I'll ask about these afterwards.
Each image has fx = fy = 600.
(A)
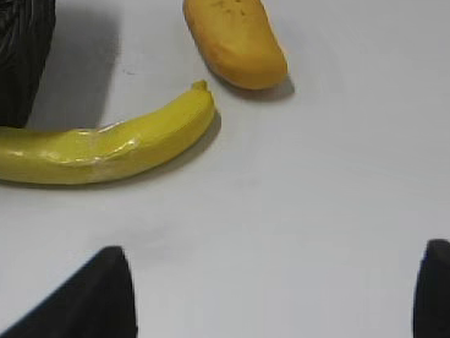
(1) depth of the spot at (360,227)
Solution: About 38.1 centimetres.
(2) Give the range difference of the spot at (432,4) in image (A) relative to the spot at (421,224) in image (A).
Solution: About 14.2 centimetres.
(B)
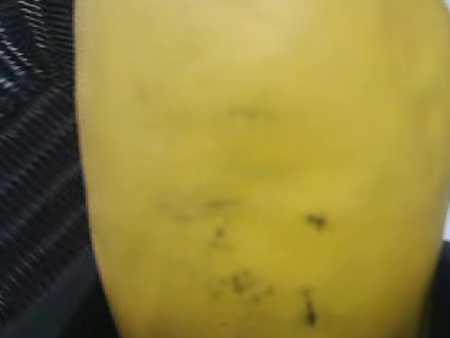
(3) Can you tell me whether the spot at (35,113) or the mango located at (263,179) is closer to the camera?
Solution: The mango located at (263,179).
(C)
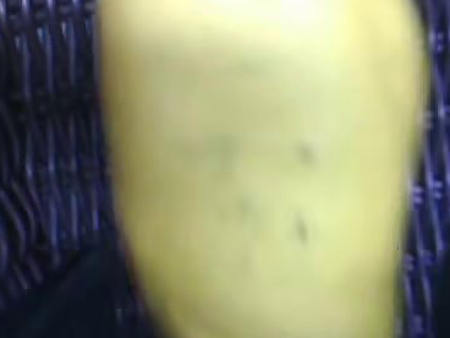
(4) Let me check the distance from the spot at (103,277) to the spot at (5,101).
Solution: About 7.1 centimetres.
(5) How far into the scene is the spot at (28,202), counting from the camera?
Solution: About 17.1 centimetres.
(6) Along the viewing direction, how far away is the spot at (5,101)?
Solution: About 16.3 centimetres.
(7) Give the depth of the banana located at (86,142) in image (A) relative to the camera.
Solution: About 40.0 centimetres.
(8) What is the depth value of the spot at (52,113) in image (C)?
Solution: About 16.8 centimetres.
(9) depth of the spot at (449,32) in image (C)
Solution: About 16.5 centimetres.
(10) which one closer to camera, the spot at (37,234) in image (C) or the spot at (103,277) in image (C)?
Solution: The spot at (103,277) in image (C).
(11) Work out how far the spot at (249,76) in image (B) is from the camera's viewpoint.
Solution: About 7.4 centimetres.
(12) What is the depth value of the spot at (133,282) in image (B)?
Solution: About 9.0 centimetres.
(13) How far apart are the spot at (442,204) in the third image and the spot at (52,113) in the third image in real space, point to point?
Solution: About 11.5 centimetres.
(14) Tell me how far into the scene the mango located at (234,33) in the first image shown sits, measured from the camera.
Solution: About 44.2 centimetres.
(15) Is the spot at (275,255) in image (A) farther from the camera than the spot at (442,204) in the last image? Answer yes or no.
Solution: Yes.
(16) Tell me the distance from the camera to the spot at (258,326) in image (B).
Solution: About 8.4 centimetres.
